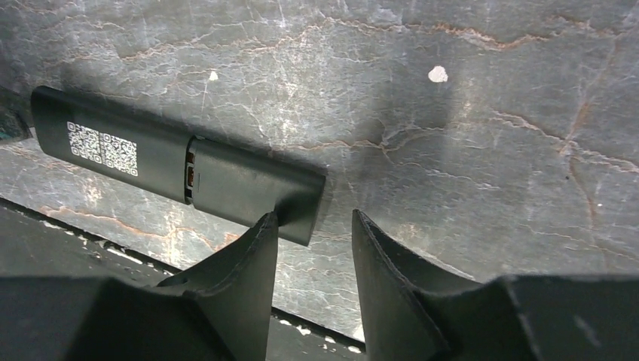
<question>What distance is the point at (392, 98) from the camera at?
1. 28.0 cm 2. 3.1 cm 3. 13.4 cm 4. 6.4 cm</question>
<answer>3.</answer>
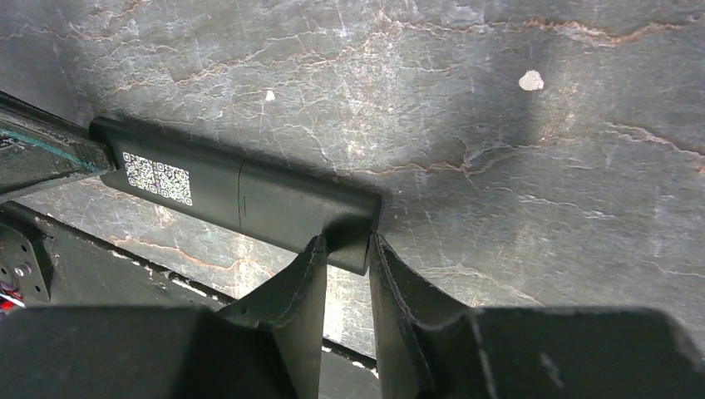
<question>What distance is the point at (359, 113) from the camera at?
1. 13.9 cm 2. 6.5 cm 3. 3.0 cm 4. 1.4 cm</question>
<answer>1.</answer>
